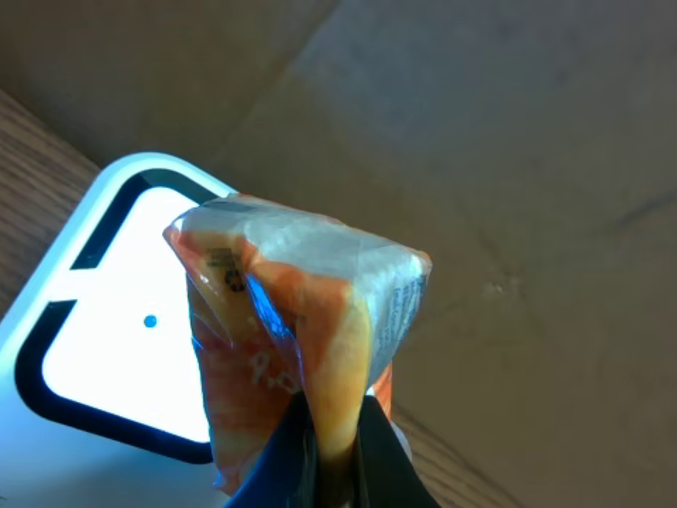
Depth order question: does pixel (79,115) come after pixel (303,455) going away from the camera? yes
How far back is pixel (69,21) relative to pixel (188,239), as seen by the camera? Answer in a sentence. It's 12.0 centimeters deeper.
Pixel (370,158) — depth? Answer in a sentence. The camera is 21.0 centimeters from pixel (370,158).
From this vantage point, how far off is pixel (23,62)? Tell me briefly. About 23.4 centimeters.
Give me the range from the camera to pixel (147,140). Tell me briefly. About 23.9 centimeters.
What is the Euclidean distance between pixel (79,115) and pixel (303,455)? Tell me briefly. roughly 24.2 centimeters
